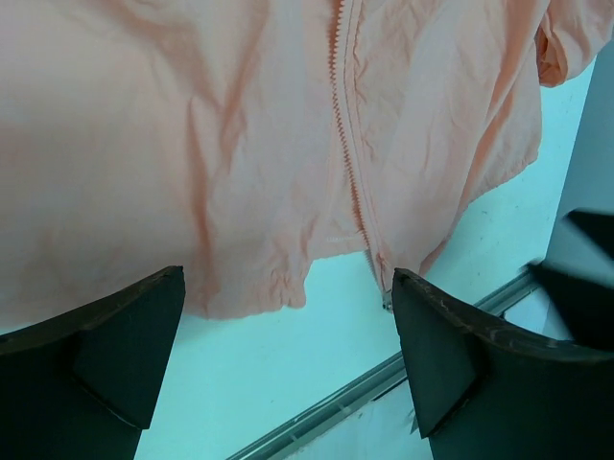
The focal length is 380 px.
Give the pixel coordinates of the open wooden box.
no open wooden box visible
